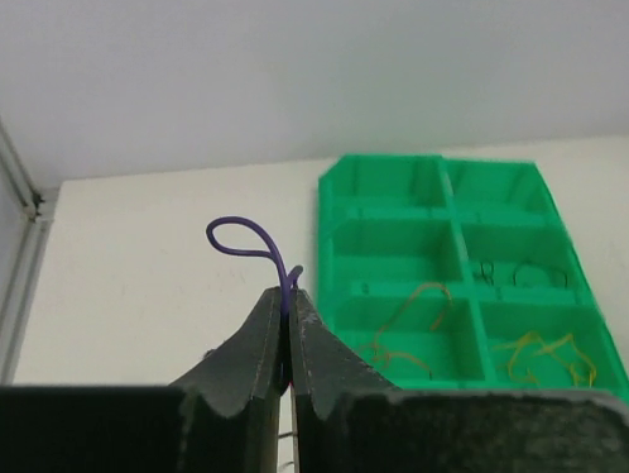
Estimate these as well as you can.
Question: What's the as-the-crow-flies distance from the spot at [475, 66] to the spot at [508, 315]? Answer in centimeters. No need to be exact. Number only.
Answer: 39

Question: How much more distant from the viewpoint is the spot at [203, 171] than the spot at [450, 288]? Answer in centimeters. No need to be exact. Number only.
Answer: 24

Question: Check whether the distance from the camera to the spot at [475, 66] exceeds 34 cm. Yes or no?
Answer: yes

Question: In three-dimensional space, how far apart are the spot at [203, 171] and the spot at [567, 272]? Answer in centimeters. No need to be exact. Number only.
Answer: 55

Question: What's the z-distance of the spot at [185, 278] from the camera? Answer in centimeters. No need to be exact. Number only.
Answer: 66

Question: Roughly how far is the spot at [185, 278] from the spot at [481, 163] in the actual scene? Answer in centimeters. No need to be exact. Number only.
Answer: 45

